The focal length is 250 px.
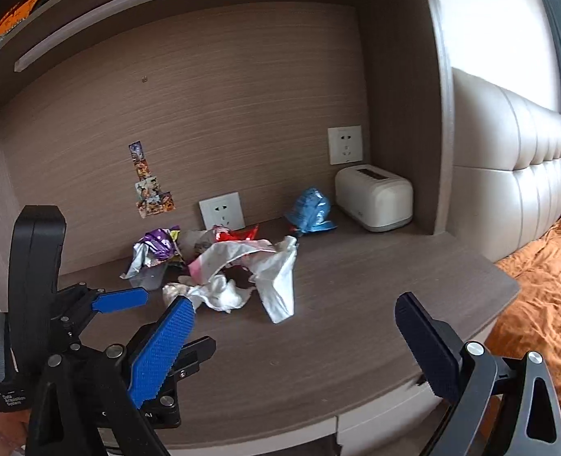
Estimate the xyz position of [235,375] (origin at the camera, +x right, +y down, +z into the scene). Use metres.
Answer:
(-0.052, 0.162, 0.240)

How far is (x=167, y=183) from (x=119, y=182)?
0.380ft

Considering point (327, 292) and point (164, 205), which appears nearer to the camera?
point (327, 292)

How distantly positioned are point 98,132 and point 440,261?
2.278ft

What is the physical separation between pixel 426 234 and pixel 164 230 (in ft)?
1.56

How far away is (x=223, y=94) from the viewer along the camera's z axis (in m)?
0.44

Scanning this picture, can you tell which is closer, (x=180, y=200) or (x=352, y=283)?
(x=352, y=283)

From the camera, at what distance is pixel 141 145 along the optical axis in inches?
17.21

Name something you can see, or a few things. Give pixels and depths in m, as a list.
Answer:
- toaster (372, 202): 0.431 m
- blue bag (309, 208): 0.461 m
- wall socket (222, 210): 0.530 m

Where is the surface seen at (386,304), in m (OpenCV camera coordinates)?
(0.138, 0.101, 0.299)

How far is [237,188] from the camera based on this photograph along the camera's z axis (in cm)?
52.9

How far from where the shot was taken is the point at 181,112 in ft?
1.42

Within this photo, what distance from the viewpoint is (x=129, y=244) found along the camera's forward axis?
1.683 ft

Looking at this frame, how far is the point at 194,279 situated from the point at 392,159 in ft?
1.49

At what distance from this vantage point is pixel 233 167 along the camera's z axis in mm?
507

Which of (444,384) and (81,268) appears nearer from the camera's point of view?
(444,384)

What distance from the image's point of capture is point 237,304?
12.55 inches

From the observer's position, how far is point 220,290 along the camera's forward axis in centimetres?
32.4
